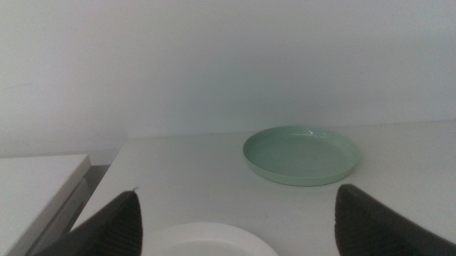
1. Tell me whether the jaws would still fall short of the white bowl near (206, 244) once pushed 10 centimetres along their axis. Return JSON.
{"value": true}
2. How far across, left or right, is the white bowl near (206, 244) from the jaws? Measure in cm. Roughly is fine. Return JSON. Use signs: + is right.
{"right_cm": -3}
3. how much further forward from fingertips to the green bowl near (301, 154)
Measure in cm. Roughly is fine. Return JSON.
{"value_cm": 39}
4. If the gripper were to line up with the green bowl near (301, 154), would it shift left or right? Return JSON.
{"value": "right"}
